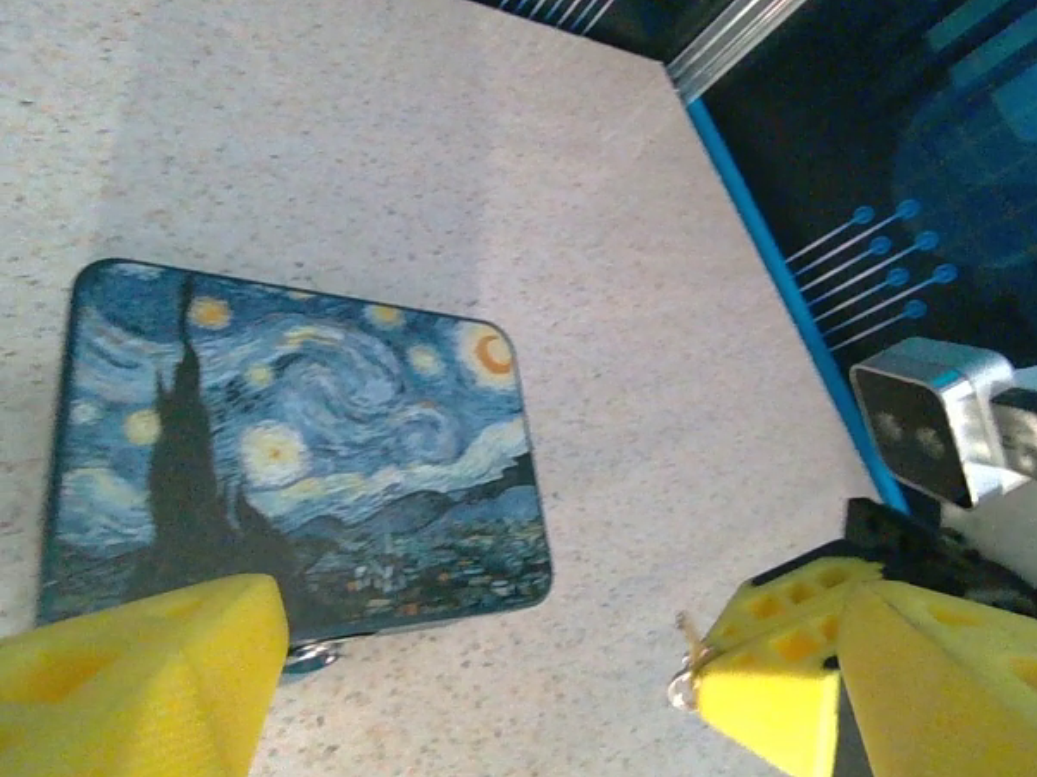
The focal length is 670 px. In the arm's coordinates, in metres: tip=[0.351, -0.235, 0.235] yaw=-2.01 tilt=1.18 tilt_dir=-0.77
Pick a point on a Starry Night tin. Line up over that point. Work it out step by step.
Starry Night tin: at (293, 436)
Going straight down, the gripper lands at: (181, 727)
Error right in the picture: about -0.006 m (measured parallel to the ground, though from here the point appears right of the landing spot)
Error up in the picture: about 0.086 m
Picture right, in the arm's axes = (cos(yaw), sin(yaw)) = (cos(-2.01), sin(-2.01)) = (-0.425, -0.905)
Picture up, in the arm's axes = (-sin(yaw), cos(yaw)) = (0.905, -0.425)
Move = error right * picture right + error up * picture up = -0.006 * (-0.425, -0.905) + 0.086 * (0.905, -0.425) = (0.080, -0.031) m
Target = tip + move = (0.351, -0.235) + (0.080, -0.031) = (0.431, -0.266) m
Length of the move = sqrt(0.080^2 + (-0.031)^2) = 0.086 m
Lined up to begin with (within 0.02 m)? 0.086 >= 0.02, so no
